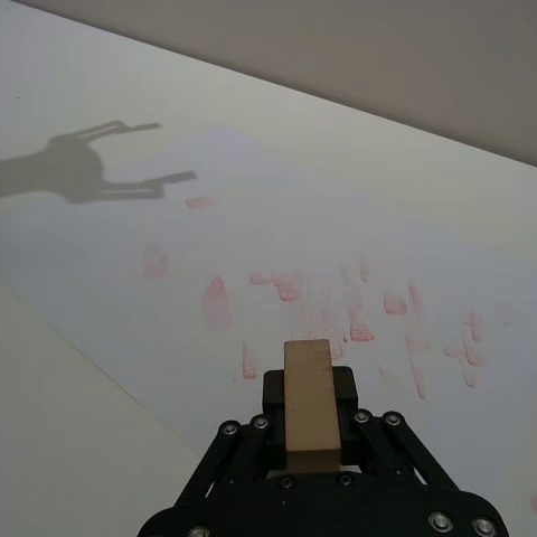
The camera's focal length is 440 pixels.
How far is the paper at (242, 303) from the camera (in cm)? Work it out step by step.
Actual size ≈ 30.7 cm
Opposite edges: (20, 206), (524, 427)
Size in the image = sqrt((524 - 20)^2 + (427 - 206)^2) = 550 px
Depth = focal length * actual size / size in the image = 440 * 30.7 / 550 = 24.6 cm
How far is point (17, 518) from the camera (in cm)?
15.6
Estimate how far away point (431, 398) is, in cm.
19.7
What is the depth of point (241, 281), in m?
0.24
